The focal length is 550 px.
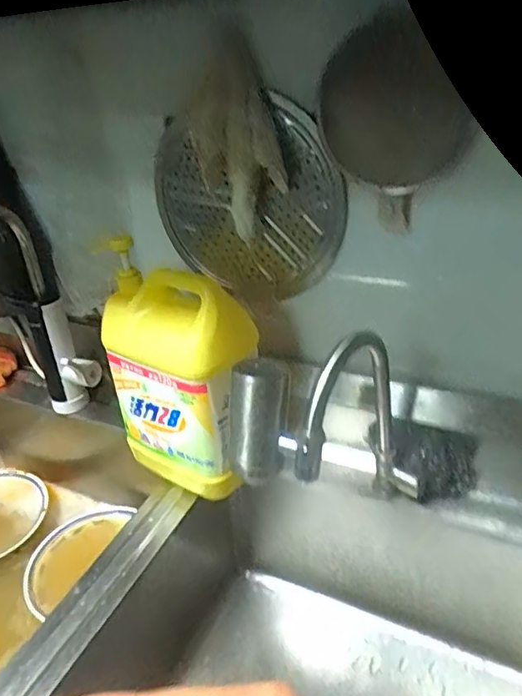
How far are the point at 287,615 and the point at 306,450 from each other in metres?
0.46

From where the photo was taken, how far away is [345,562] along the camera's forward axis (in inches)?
31.34

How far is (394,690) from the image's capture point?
0.75 meters

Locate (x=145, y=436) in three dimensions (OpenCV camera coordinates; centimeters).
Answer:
(-15.5, 11.9, 74.0)

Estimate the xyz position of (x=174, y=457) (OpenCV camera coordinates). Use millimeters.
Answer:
(-113, 143, 719)

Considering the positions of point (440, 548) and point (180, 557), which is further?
point (180, 557)

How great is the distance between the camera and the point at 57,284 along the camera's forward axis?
803 mm

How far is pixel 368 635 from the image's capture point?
80.3cm

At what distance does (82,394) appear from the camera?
931mm

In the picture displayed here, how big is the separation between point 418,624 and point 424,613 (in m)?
0.03

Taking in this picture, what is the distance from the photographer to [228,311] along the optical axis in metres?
0.60

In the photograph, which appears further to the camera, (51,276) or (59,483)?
(59,483)

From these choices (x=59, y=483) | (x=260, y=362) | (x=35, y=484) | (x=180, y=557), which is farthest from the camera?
(x=59, y=483)

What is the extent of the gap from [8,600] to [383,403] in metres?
0.69

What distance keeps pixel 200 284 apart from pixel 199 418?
0.16 metres

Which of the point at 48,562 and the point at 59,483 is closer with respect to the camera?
the point at 48,562

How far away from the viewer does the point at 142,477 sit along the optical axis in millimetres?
1169

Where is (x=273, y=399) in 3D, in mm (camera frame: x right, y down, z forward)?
(11, 47, 503)

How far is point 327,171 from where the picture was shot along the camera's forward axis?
2.077ft

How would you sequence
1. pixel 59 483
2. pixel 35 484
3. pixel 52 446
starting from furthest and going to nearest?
pixel 52 446 > pixel 59 483 > pixel 35 484

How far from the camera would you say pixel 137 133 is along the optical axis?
2.594 feet

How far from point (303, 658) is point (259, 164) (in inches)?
27.18

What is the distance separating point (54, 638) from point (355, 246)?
0.56 meters
